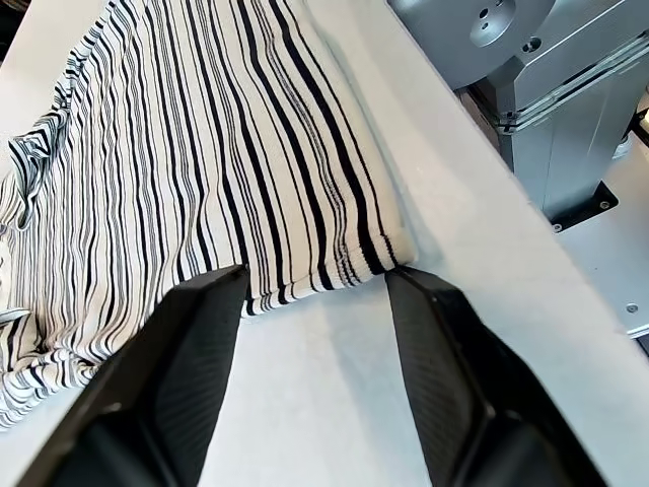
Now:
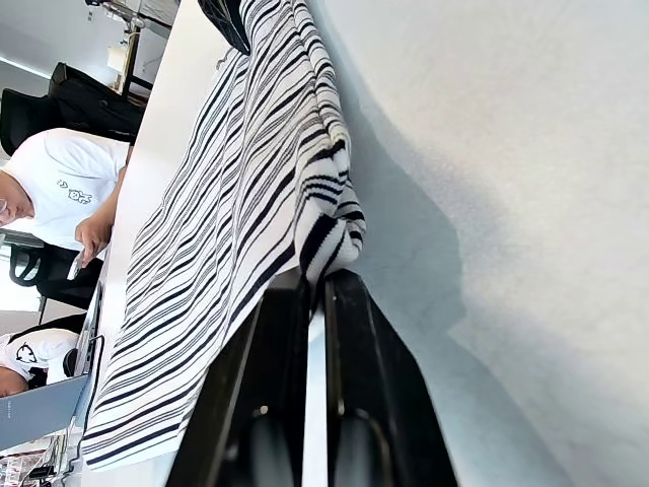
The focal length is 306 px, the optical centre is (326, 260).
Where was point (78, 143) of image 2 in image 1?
out of view
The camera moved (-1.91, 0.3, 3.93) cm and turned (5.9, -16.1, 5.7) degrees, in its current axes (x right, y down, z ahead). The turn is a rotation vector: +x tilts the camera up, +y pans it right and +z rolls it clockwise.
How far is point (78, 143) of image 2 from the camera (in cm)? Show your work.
In image 1: out of view, so can't triangulate
Depth ≈ 97.3 cm
